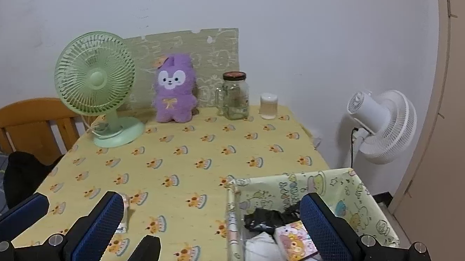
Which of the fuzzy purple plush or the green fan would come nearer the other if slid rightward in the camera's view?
the green fan
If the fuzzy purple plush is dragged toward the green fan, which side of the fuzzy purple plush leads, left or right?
left
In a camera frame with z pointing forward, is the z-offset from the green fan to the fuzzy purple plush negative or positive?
positive
